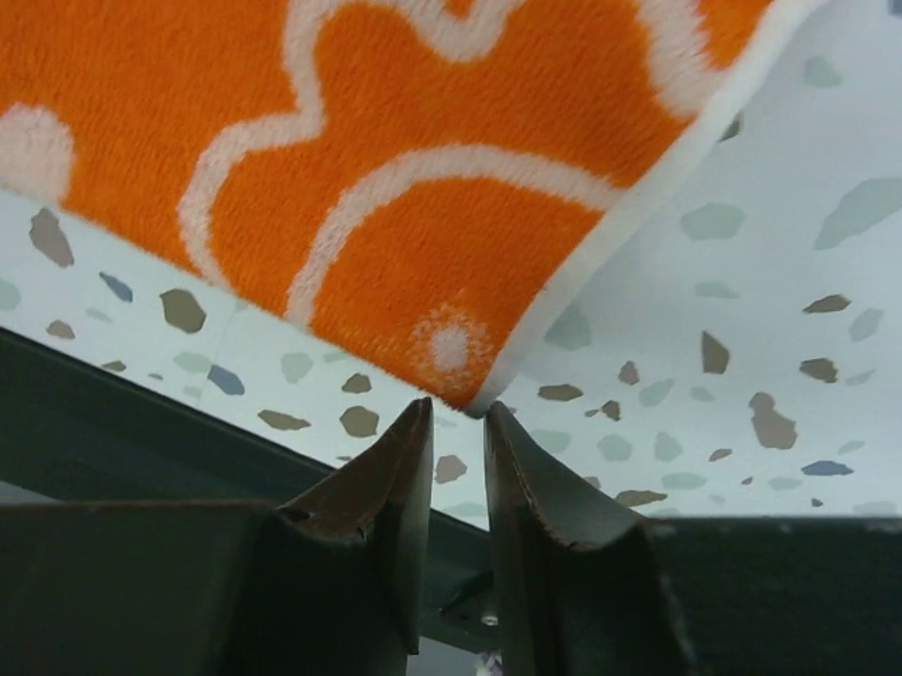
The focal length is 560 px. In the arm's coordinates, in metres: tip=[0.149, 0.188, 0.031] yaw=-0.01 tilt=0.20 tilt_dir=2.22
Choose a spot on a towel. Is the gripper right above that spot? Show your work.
Towel: at (409, 176)
Where the gripper would land: (468, 345)
Offset right in the image ≈ -0.010 m
Offset up in the image ≈ 0.065 m
Image right, in the arm's axes = (cos(yaw), sin(yaw)) = (cos(-0.01), sin(-0.01)) = (1.000, -0.010)
Image up, in the arm's axes = (-sin(yaw), cos(yaw)) = (0.010, 1.000)
Move = offset right · image right + offset up · image up = -0.010 · (1.000, -0.010) + 0.065 · (0.010, 1.000) = (-0.009, 0.065) m
Target = tip + move = (0.149, 0.188) + (-0.009, 0.065) = (0.140, 0.253) m
Length of the move = √((-0.009)² + 0.065²) = 0.066 m
Lined up (within 0.02 m)? 0.066 ≥ 0.02, so no
